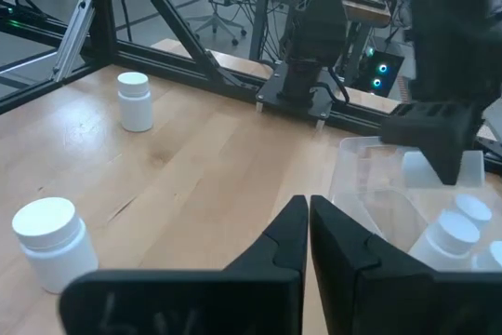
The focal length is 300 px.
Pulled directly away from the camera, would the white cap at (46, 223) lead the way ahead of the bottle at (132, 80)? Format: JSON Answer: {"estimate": "no"}
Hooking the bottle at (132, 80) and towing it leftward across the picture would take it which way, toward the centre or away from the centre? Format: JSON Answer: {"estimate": "away from the centre"}
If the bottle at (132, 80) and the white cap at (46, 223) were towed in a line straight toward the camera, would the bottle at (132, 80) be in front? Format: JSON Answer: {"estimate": "no"}
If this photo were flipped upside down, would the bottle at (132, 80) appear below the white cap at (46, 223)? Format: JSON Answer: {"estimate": "yes"}
